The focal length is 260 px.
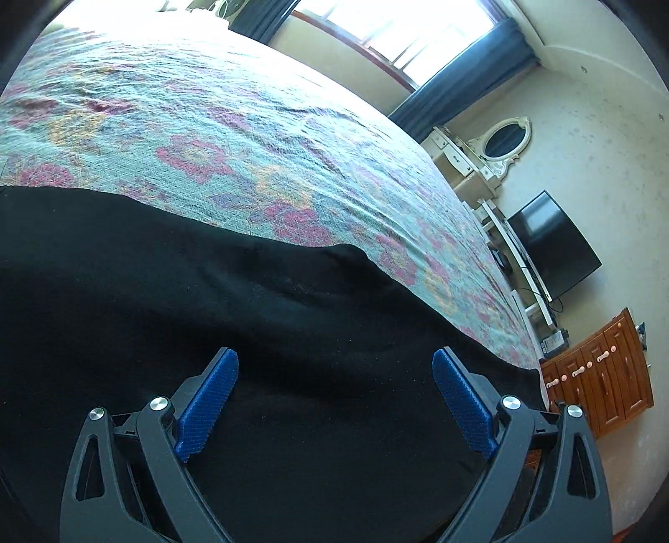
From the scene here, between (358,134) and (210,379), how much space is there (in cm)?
67.6

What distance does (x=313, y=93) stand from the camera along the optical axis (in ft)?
2.015

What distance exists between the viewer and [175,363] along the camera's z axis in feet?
0.324

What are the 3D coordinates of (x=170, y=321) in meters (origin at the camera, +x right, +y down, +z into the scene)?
(-0.077, 0.020, 0.101)

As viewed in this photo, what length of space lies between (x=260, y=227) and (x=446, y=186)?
1.228 meters

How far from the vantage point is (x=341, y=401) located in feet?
0.477

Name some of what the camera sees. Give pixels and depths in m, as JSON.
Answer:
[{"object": "bed", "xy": [234, 138], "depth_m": 0.250}]

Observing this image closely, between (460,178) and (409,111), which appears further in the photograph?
(409,111)

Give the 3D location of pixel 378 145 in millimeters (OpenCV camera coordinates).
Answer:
(125, -390, 663)

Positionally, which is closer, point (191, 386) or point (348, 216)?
point (191, 386)

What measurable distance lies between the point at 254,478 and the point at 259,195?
0.216 m

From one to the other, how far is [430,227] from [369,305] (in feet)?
1.211

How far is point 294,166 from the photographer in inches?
11.55

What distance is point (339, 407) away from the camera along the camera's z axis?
14.3cm

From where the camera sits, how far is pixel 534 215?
5.207 ft

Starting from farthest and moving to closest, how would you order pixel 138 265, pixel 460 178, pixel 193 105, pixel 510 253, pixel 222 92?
1. pixel 460 178
2. pixel 510 253
3. pixel 222 92
4. pixel 193 105
5. pixel 138 265

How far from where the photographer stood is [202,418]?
0.073 metres

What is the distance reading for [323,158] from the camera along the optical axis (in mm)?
360
